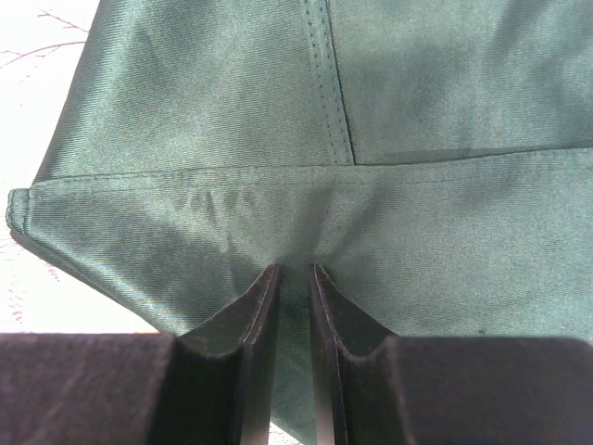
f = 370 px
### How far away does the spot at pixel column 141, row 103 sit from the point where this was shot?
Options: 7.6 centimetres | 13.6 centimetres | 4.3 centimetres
13.6 centimetres

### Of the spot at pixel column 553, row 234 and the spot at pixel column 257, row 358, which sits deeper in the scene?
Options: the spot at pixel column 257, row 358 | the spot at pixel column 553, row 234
the spot at pixel column 553, row 234

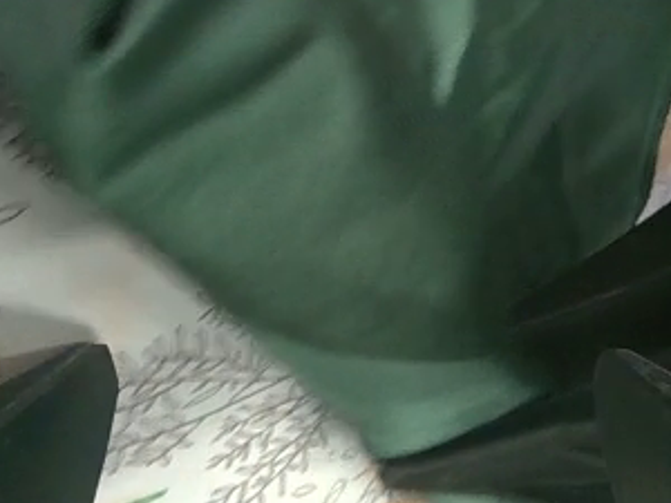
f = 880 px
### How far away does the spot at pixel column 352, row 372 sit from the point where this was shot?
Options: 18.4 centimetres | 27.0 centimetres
18.4 centimetres

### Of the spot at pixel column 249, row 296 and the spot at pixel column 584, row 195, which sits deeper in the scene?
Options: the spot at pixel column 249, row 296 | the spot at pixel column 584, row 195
the spot at pixel column 584, row 195

